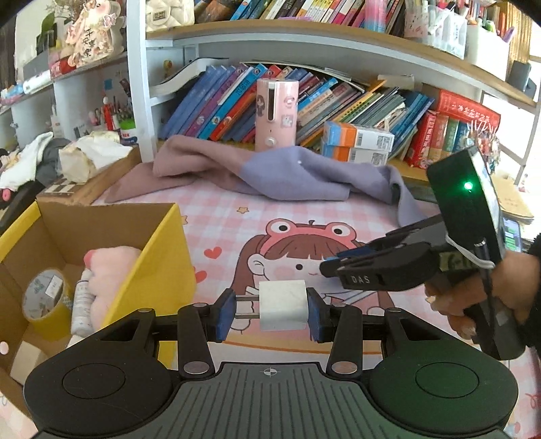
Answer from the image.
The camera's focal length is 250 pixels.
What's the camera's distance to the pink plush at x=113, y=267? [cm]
About 21.5 cm
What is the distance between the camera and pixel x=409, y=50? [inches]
About 13.8 in
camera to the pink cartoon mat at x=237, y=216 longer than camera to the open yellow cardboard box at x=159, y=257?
Yep
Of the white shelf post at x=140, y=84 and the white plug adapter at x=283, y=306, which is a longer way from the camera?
The white shelf post
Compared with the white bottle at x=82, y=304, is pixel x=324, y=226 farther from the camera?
Yep
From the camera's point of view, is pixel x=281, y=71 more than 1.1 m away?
Nope
